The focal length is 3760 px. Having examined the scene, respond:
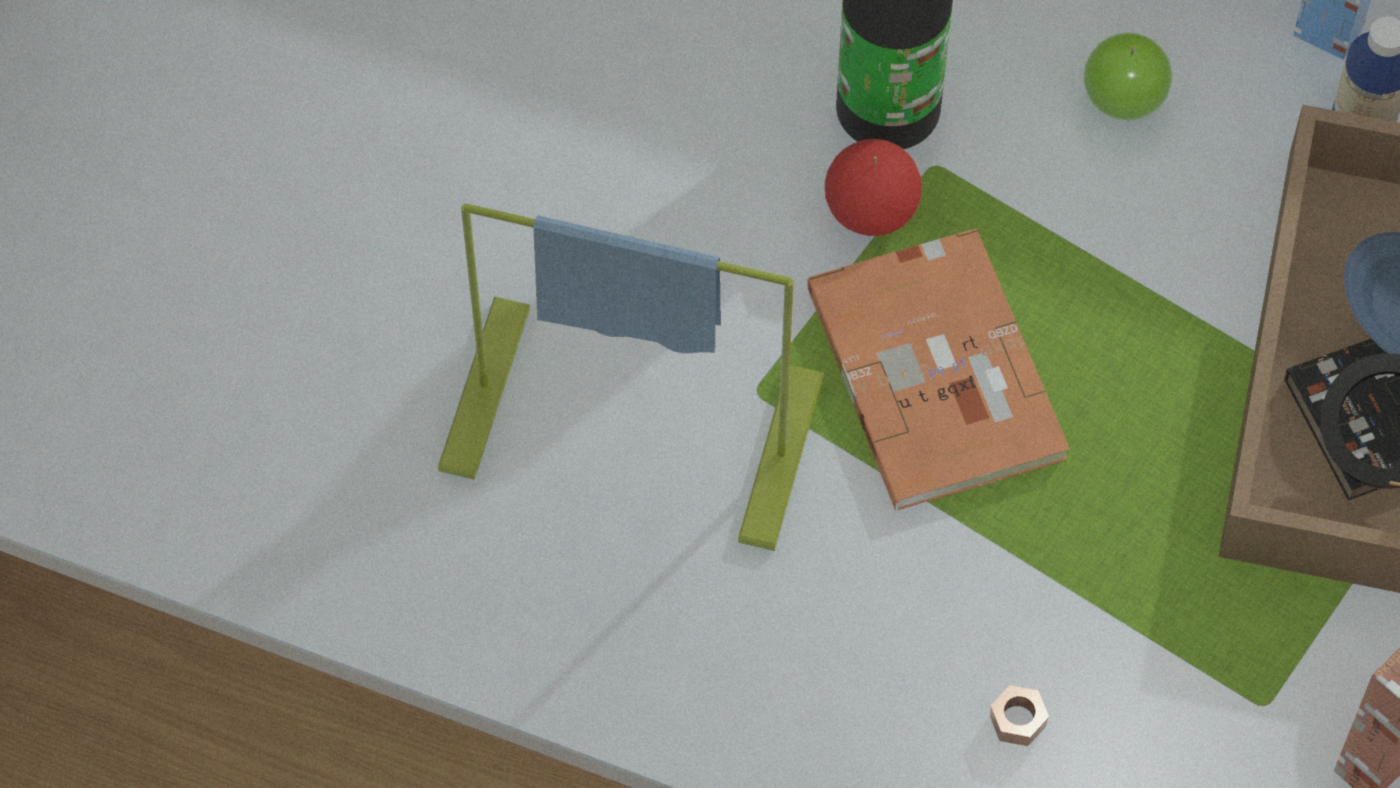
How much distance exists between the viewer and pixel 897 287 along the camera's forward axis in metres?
3.040

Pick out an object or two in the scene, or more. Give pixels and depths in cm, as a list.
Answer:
- book (937, 369): 300.5 cm
- nut (1024, 701): 288.0 cm

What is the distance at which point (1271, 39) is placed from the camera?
3.174 m

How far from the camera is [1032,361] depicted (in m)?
3.009

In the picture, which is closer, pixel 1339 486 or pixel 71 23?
pixel 1339 486

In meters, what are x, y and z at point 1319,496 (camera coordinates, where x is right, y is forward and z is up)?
(0.490, 2.970, -0.081)

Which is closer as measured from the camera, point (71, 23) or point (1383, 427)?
point (1383, 427)

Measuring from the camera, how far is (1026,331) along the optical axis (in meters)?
3.043

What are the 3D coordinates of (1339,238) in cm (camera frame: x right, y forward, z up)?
(52.4, 308.0, 12.7)

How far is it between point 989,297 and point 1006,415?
108mm

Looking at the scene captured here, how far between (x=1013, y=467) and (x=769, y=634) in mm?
239

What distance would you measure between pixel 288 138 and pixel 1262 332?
82.0 centimetres

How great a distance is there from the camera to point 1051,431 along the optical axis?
9.775 ft

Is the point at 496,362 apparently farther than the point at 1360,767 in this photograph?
Yes

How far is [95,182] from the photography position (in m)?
3.107

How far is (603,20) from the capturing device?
3.182 m

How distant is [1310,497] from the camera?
9.744ft

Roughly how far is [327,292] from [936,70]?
1.728 ft
